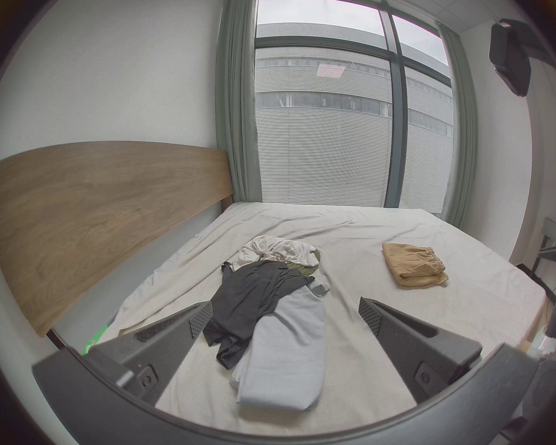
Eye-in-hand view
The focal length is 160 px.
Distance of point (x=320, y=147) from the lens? 135.1 cm.
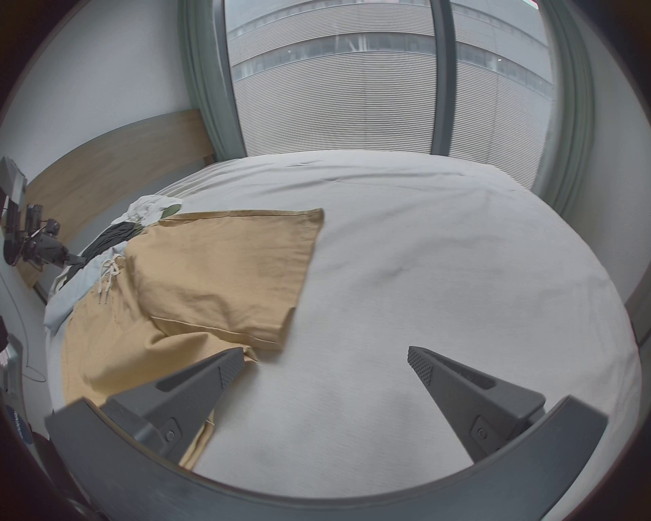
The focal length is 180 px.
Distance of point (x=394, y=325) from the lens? 13.8 cm.
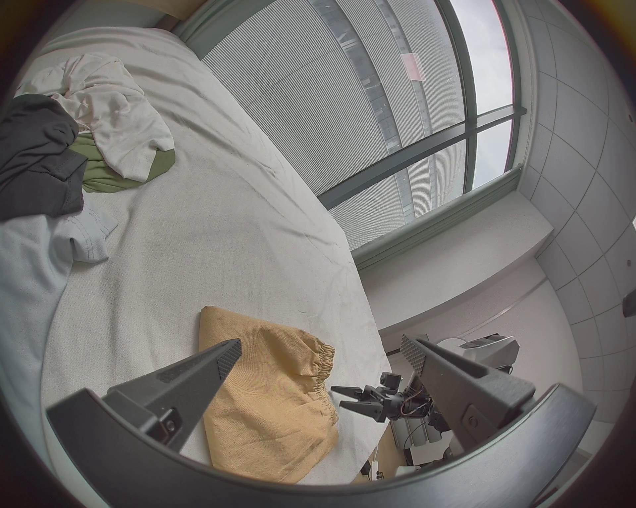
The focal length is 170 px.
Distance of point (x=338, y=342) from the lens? 48.1 cm.
